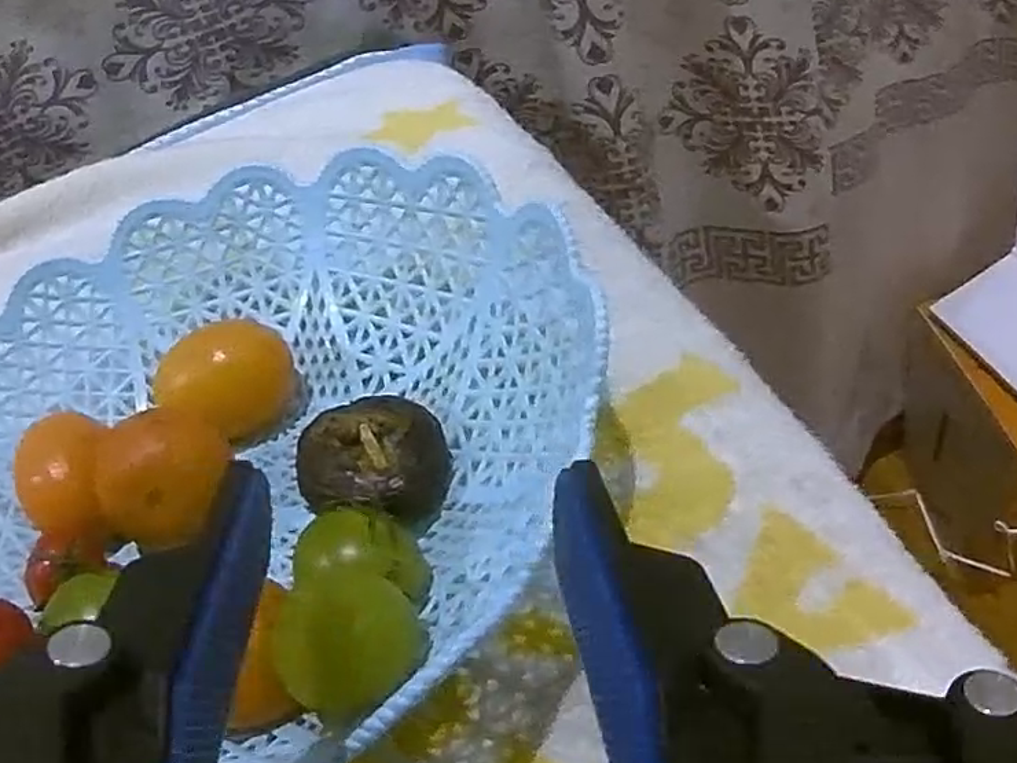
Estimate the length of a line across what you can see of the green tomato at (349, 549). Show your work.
Actual size ≈ 2.9 cm
Edges: (298, 540), (428, 564)
Apparent size = √((428 - 298)² + (564 - 540)²) = 132 px
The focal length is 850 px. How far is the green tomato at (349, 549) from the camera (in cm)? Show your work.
Depth = focal length · actual size / apparent size = 850 · 2.9 / 132 = 18.7 cm
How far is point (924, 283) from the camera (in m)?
0.778
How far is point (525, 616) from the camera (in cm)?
17.5
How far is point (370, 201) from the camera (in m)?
0.261
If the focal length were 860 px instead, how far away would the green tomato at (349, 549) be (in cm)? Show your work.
Depth = focal length · actual size / apparent size = 860 · 2.9 / 132 = 18.9 cm
